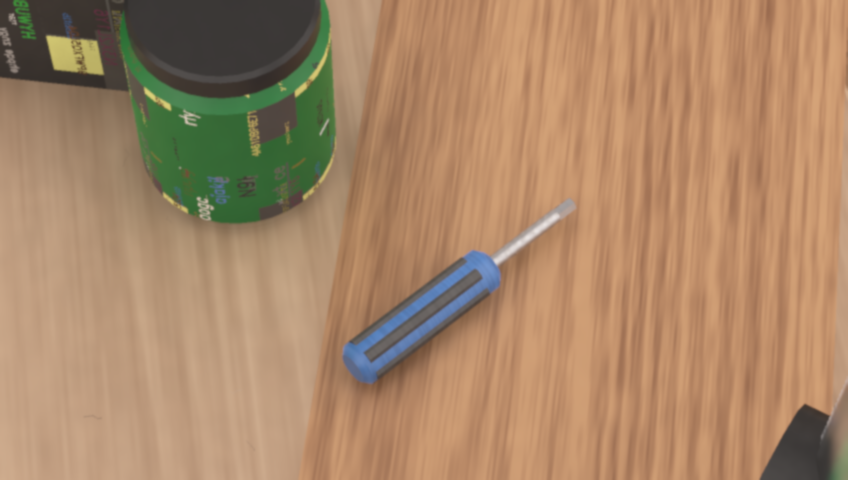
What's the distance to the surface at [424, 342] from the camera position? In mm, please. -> 960
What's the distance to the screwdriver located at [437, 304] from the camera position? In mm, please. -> 960
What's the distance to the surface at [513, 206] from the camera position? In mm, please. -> 1011
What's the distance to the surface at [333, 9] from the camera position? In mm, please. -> 1069
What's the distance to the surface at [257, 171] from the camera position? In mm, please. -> 966
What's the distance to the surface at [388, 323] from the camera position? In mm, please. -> 956
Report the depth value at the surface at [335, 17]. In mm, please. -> 1066
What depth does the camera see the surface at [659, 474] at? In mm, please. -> 943
